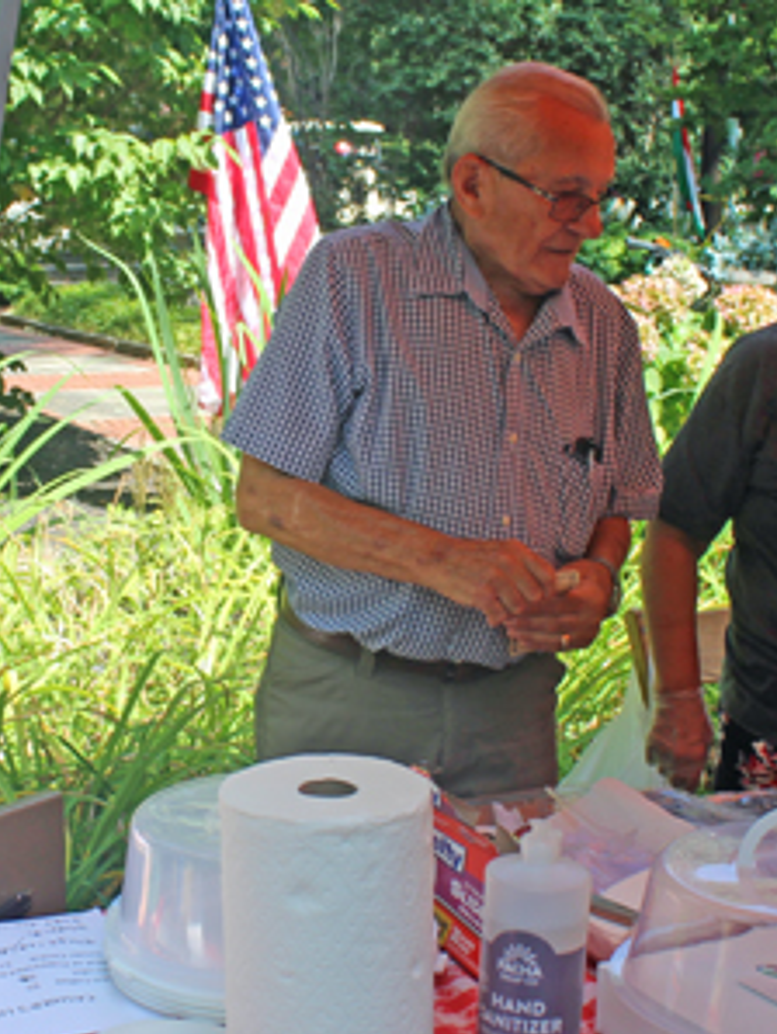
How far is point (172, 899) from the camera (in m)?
1.479
